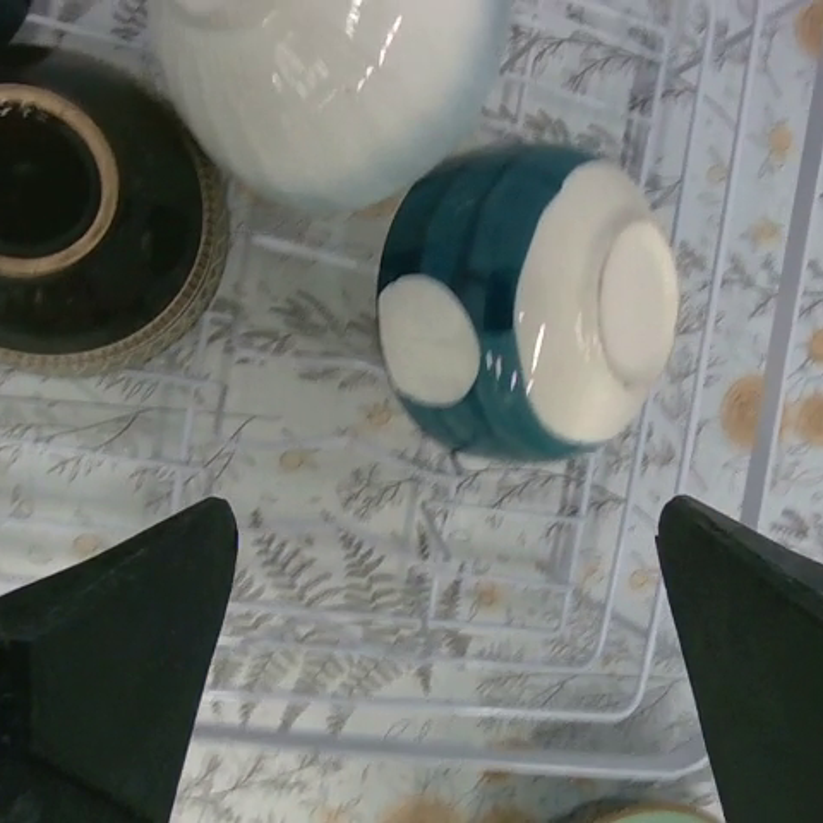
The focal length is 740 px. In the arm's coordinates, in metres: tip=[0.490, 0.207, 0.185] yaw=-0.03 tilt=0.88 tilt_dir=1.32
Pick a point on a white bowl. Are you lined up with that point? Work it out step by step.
White bowl: at (328, 90)
Where the gripper would land if lowered vertically: (343, 452)
Offset right in the image ≈ -0.015 m
Offset up in the image ≈ 0.110 m
Image right, in the arm's axes = (cos(yaw), sin(yaw)) = (cos(-0.03), sin(-0.03)) = (1.000, -0.030)
Image up, in the arm's axes = (-sin(yaw), cos(yaw)) = (0.030, 1.000)
Move = offset right × image right + offset up × image up = -0.015 × (1.000, -0.030) + 0.110 × (0.030, 1.000) = (-0.012, 0.110) m
New position = tip + move = (0.490, 0.207) + (-0.012, 0.110) = (0.478, 0.317) m
Length of the move = √((-0.012)² + 0.110²) = 0.111 m
Lined up (within 0.02 m)? 0.111 ≥ 0.02, so no
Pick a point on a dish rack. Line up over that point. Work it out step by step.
Dish rack: at (450, 633)
Where the gripper would land if lowered vertically: (343, 452)
Offset right in the image ≈ 0.049 m
Offset up in the image ≈ -0.085 m
Image right, in the arm's axes = (cos(yaw), sin(yaw)) = (cos(-0.03), sin(-0.03)) = (1.000, -0.030)
Image up, in the arm's axes = (-sin(yaw), cos(yaw)) = (0.030, 1.000)
Move = offset right × image right + offset up × image up = 0.049 × (1.000, -0.030) + (-0.085) × (0.030, 1.000) = (0.046, -0.086) m
New position = tip + move = (0.490, 0.207) + (0.046, -0.086) = (0.536, 0.121) m
Length of the move = √(0.046² + (-0.086)²) = 0.098 m
Already lined up (within 0.02 m)? 0.098 ≥ 0.02, so no
